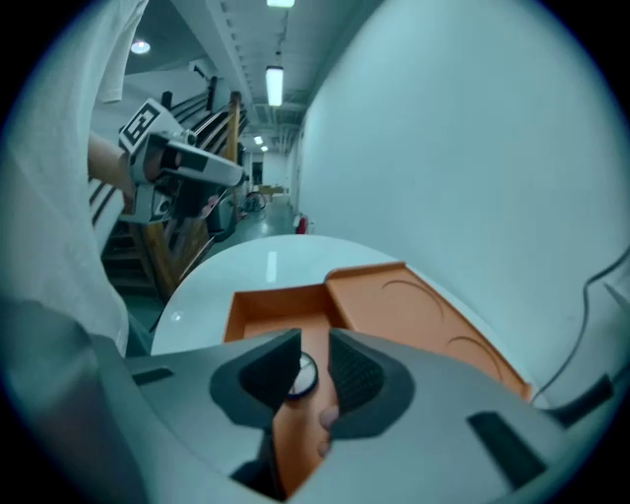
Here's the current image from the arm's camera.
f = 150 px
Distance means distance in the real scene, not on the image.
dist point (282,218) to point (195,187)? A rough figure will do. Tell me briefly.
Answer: Approximately 128 inches.
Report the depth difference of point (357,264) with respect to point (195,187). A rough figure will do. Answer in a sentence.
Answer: Point (357,264) sits 8 inches further back.
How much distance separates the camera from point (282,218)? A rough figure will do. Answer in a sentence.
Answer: I'd say 128 inches.
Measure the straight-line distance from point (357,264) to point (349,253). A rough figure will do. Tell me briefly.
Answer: Close to 2 inches.
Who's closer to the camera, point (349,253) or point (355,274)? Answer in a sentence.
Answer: That's point (355,274).
